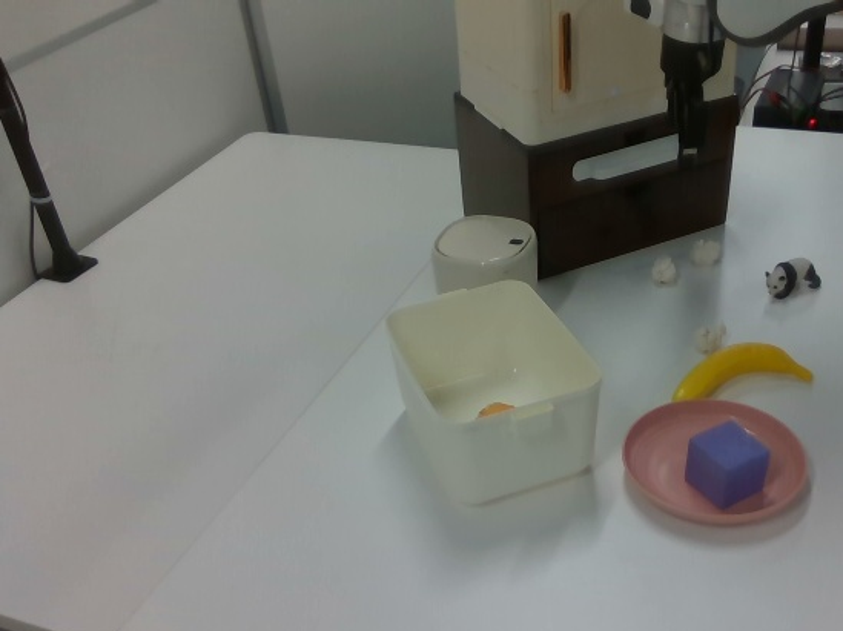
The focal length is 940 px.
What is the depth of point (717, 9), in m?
0.954
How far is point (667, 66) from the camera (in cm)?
113.6
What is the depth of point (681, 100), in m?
1.166
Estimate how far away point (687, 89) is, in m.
1.141
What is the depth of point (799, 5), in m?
0.918
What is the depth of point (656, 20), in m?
1.105
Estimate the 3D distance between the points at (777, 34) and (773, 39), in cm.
0.8
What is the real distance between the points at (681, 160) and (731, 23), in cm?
26.6
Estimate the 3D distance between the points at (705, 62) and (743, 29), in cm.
16.5
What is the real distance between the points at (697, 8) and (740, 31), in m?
0.120
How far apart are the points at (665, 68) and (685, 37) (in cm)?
6.0
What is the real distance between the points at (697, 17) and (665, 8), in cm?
4.2
